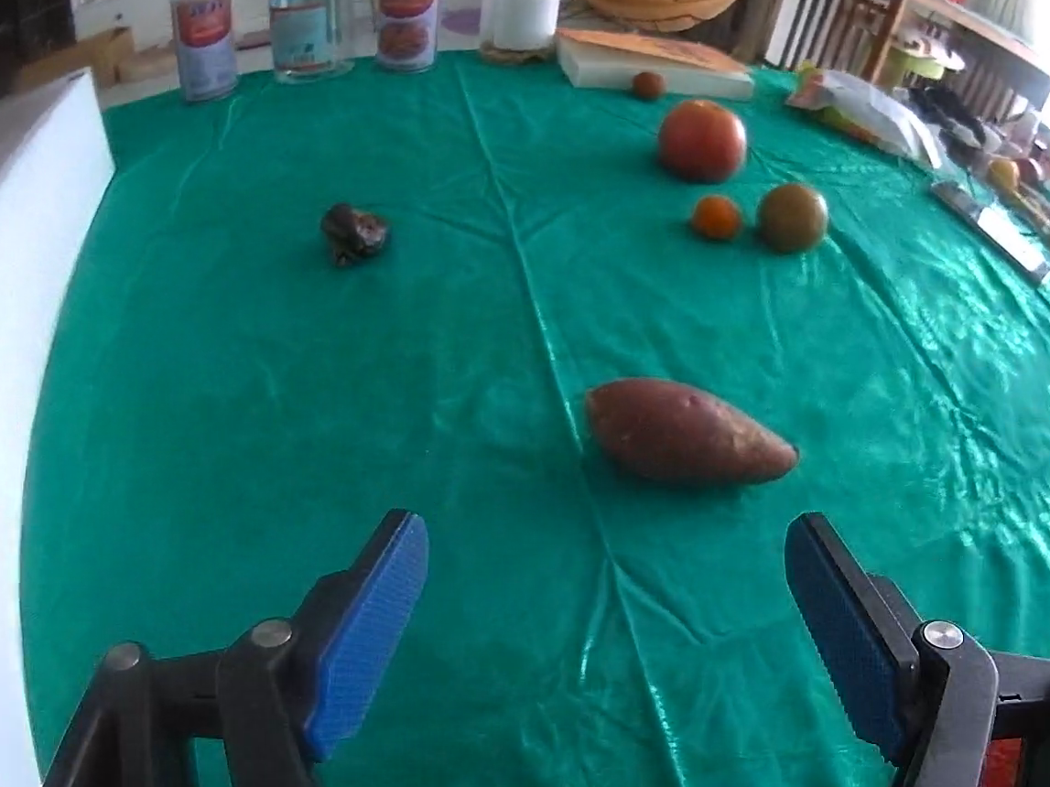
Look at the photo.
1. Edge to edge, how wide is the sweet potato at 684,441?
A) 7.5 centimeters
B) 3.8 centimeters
B) 3.8 centimeters
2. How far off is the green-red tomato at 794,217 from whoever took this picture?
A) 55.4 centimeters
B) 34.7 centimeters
B) 34.7 centimeters
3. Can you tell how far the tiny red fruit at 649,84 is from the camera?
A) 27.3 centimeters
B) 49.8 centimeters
B) 49.8 centimeters
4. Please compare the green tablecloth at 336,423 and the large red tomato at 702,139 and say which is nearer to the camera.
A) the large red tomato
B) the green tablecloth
B) the green tablecloth
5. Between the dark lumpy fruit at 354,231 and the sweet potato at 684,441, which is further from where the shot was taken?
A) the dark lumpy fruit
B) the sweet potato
A) the dark lumpy fruit
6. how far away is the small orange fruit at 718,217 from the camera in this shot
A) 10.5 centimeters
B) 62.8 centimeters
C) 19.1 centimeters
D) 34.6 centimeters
D) 34.6 centimeters
